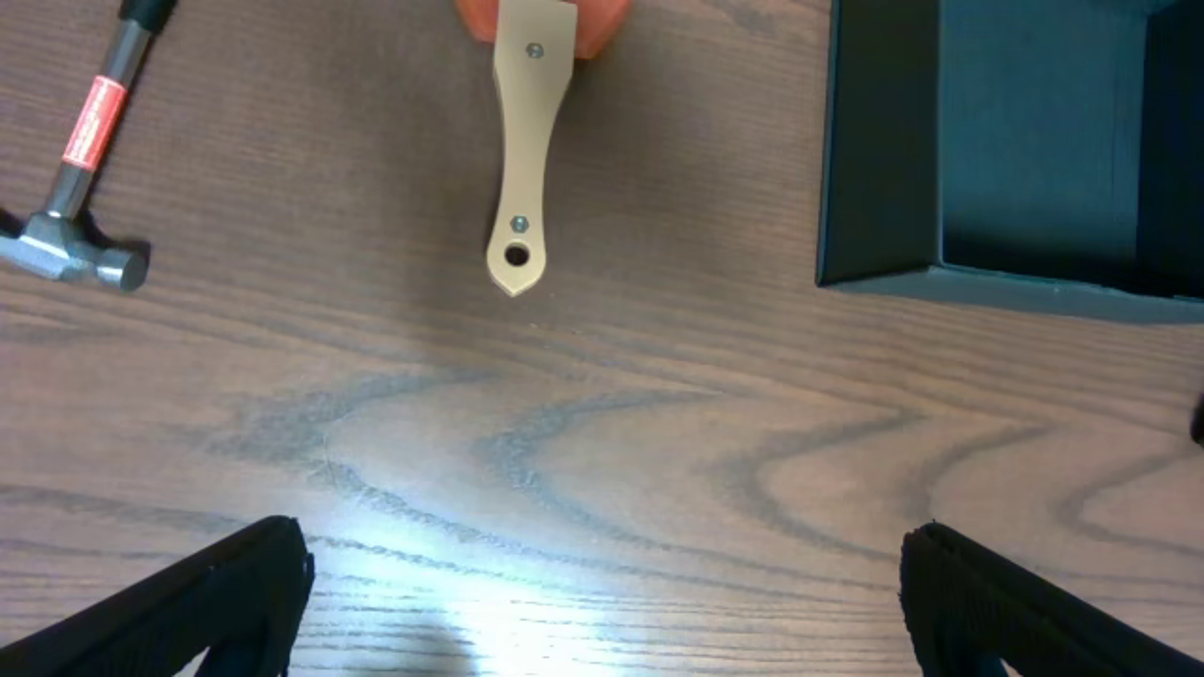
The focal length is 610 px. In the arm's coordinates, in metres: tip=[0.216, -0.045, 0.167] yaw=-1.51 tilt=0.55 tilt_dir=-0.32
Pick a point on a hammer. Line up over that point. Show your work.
Hammer: at (51, 251)
Where the gripper would land: (514, 435)
Error right in the image ≈ -0.172 m
Error up in the image ≈ 0.070 m
Image right, in the arm's axes = (cos(yaw), sin(yaw)) = (cos(-1.51), sin(-1.51)) = (0.061, -0.998)
Image up, in the arm's axes = (-sin(yaw), cos(yaw)) = (0.998, 0.061)
Move = error right · image right + error up · image up = -0.172 · (0.061, -0.998) + 0.070 · (0.998, 0.061) = (0.059, 0.176) m
Goal = tip + move = (0.216, -0.045) + (0.059, 0.176) = (0.275, 0.131) m
Length of the move = √(0.059² + 0.176²) = 0.186 m
Lined up already (within 0.02 m)? 0.186 ≥ 0.02, so no
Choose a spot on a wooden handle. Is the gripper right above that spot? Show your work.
Wooden handle: at (529, 31)
Where the gripper would land: (514, 435)
Error right in the image ≈ 0.002 m
Error up in the image ≈ 0.173 m
Image right, in the arm's axes = (cos(yaw), sin(yaw)) = (cos(-1.51), sin(-1.51)) = (0.061, -0.998)
Image up, in the arm's axes = (-sin(yaw), cos(yaw)) = (0.998, 0.061)
Move = error right · image right + error up · image up = 0.002 · (0.061, -0.998) + 0.173 · (0.998, 0.061) = (0.173, 0.009) m
Goal = tip + move = (0.216, -0.045) + (0.173, 0.009) = (0.389, -0.036) m
Length of the move = √(0.173² + 0.009²) = 0.173 m
Lined up (within 0.02 m)? 0.173 ≥ 0.02, so no
